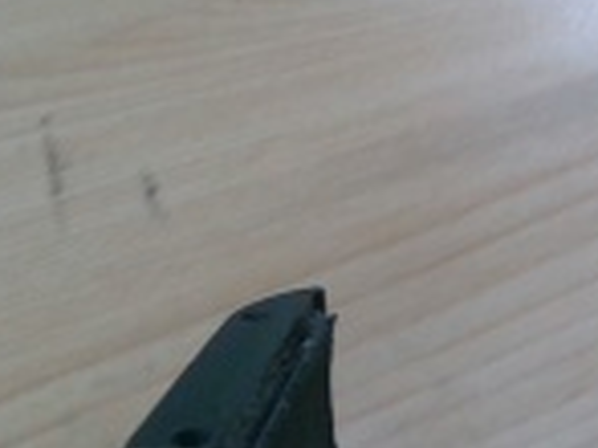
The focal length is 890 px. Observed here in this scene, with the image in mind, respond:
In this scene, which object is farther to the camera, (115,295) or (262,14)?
(262,14)

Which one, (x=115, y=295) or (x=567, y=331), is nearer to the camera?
(x=567, y=331)

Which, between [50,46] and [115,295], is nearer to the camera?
[115,295]

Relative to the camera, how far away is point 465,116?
0.22m

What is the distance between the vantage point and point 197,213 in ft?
0.70

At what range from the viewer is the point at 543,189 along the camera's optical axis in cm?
19.9

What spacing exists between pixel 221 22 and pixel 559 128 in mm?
102

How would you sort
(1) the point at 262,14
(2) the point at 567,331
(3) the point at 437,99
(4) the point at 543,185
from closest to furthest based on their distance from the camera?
(2) the point at 567,331 < (4) the point at 543,185 < (3) the point at 437,99 < (1) the point at 262,14

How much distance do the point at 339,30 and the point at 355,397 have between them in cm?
11.5

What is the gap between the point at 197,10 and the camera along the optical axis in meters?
0.27

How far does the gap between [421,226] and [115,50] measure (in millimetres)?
108

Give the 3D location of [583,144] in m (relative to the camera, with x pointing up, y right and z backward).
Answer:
(0.019, 0.068, -0.206)

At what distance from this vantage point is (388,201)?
0.21 meters

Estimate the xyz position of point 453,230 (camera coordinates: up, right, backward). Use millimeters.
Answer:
(-1, 35, -197)

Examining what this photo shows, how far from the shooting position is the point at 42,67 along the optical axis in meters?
0.26

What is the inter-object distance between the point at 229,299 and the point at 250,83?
7.0 centimetres

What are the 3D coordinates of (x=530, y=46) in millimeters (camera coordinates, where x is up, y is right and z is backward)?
(47, 62, -232)

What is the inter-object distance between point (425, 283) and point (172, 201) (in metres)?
0.07

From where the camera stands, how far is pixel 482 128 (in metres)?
0.22

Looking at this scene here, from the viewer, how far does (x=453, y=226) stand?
19.7cm

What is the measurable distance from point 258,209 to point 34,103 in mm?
75

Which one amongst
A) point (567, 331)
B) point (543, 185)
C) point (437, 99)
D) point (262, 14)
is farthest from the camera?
point (262, 14)

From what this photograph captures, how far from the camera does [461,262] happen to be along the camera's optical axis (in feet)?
0.62
